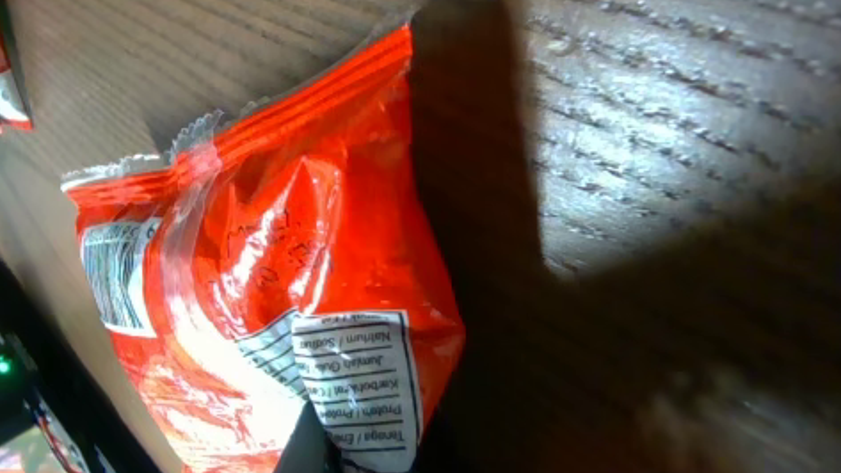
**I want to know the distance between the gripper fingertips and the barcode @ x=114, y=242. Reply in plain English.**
Straight-line range from the fingertips to the barcode @ x=114, y=242: 66mm.

